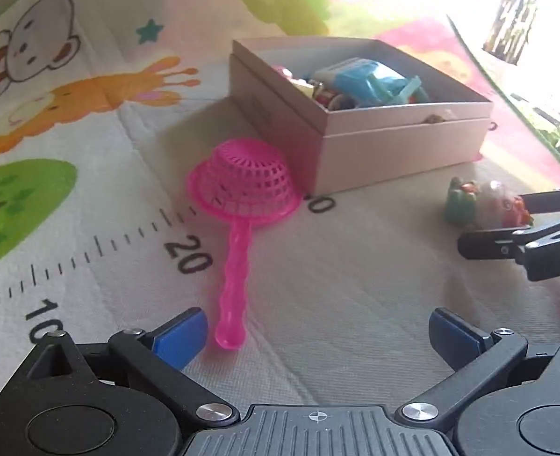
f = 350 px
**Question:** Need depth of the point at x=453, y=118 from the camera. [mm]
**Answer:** 260 millimetres

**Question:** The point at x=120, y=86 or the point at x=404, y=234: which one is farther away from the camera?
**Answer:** The point at x=120, y=86

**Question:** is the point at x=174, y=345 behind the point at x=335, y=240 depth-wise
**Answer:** No

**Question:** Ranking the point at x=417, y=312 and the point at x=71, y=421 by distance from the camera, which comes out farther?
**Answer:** The point at x=417, y=312

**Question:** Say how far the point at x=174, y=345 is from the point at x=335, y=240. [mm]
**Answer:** 139 millimetres

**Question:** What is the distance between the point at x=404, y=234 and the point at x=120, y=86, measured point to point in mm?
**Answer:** 383 millimetres

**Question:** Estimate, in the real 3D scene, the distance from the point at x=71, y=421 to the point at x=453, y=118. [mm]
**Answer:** 309 millimetres

